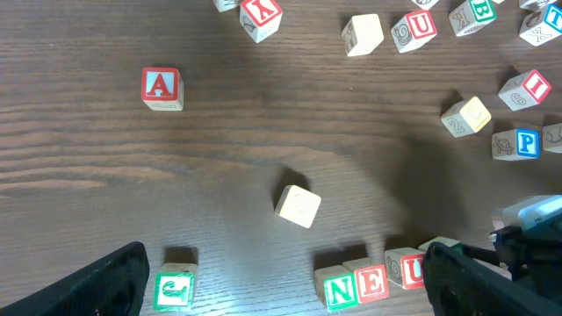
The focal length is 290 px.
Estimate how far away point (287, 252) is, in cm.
27.9
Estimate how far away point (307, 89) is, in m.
0.302
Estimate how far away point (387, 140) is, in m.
0.312
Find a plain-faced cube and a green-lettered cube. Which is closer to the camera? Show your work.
Plain-faced cube: pixel (362, 33), depth ≈ 28.7 cm
Green-lettered cube: pixel (176, 280), depth ≈ 22.9 cm
Compare the depths: 22.9 < 28.7
Closer to the camera: green-lettered cube
